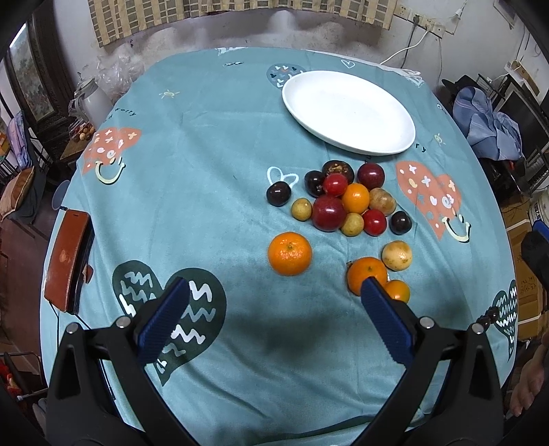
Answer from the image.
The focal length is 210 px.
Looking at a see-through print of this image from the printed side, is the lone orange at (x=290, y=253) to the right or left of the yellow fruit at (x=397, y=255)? left
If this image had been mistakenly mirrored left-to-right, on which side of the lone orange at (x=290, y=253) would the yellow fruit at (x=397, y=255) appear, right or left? left
